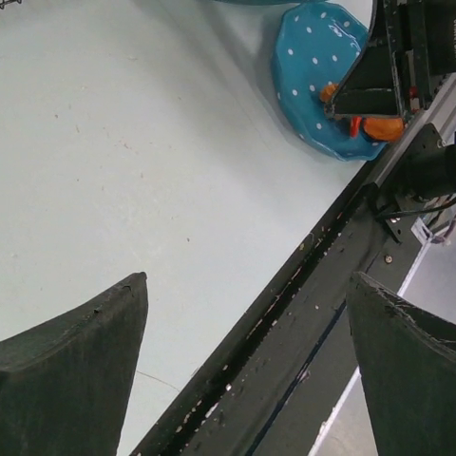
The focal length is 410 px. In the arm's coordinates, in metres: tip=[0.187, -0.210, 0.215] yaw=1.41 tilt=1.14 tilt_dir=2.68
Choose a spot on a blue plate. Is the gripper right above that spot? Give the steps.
Blue plate: pixel (322, 33)
Spot straight below the gripper: (105, 293)
Gap right in the image ≈ 0.234 m
Gap up in the image ≈ 0.314 m
Image right, in the arm's axes = (cos(yaw), sin(yaw)) = (cos(1.41), sin(1.41)) = (0.160, 0.987)
Image up, in the arm's axes = (-sin(yaw), cos(yaw)) = (-0.987, 0.160)
Move = gap right * image right + gap up * image up = 0.234 * (0.160, 0.987) + 0.314 * (-0.987, 0.160) = (-0.272, 0.281) m
Goal = tip + move = (0.187, -0.210) + (-0.272, 0.281) = (-0.085, 0.071) m
Length of the move = sqrt((-0.272)^2 + 0.281^2) = 0.391 m
Lined up (within 0.02 m)? 0.391 >= 0.02, so no
